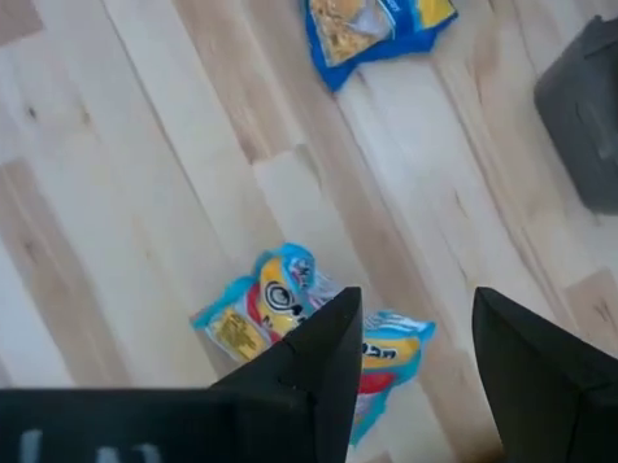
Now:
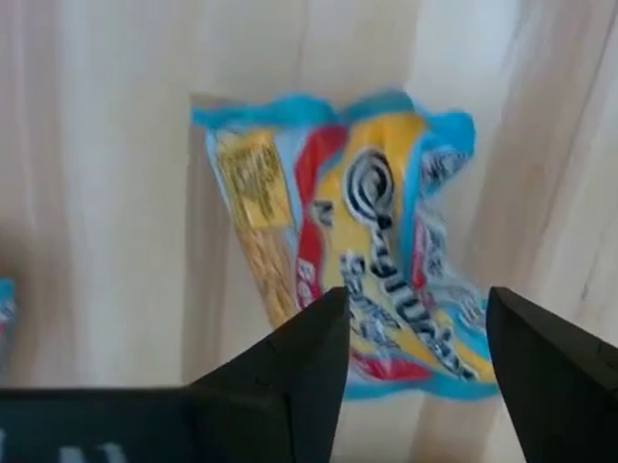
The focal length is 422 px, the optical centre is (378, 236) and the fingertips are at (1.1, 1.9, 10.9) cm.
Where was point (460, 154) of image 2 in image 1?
[304, 258]
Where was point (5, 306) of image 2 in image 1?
out of view
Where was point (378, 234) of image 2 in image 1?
[293, 313]
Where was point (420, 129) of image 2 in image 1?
[279, 260]
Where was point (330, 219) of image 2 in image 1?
[270, 322]
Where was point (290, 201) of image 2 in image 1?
[257, 331]
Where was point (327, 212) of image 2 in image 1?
[268, 320]
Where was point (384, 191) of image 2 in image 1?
[288, 294]
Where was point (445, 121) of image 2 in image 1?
[285, 250]
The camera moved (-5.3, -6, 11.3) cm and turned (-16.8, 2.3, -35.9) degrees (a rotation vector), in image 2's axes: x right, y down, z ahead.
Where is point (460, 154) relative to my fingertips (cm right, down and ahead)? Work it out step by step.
Match in image 1: (304, 258)
Lens distortion: small
Without the rotation = (304, 258) rotated by (16.8, -2.3, 35.9) degrees = (324, 84)
Disparity in x = 324 - 460 = -136 px
Pixels from centre = 324 - 378 = -54 px
Depth = (focal length * move right - pixels from centre * move ahead) / disparity = (422 * (-5.3) - (-54) * 11.3) / (-136) = (-2236.6 - (-610.2)) / (-136) = -1626.4 / (-136) = 12.0 cm
Right of the camera = (x - centre x) * depth / focal length = (460 - 378) * 12.0 / 422 = 2.3 cm
Down from the camera = (y - centre y) * depth / focal length = (154 - 236) * 12.0 / 422 = -2.3 cm
Offset = (right, down, depth) - fingertips = (2.3, -2.3, 12.0) - (1.1, 1.9, 10.9) = (1.2, -4.2, 1.1) cm
Would closing now pinch that exact spot? no
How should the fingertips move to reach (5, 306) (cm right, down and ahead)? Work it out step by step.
Match in image 1: out of view, so can't triangulate
Depth by eye: about 18.9 cm
Right of the camera: about -17.0 cm
Down from the camera: about 3.2 cm
Offset = (right, down, depth) - fingertips = (-17.0, 3.2, 18.9) - (1.1, 1.9, 10.9) = (-18.1, 1.3, 8.0) cm
Would closing now pinch that exact spot? no
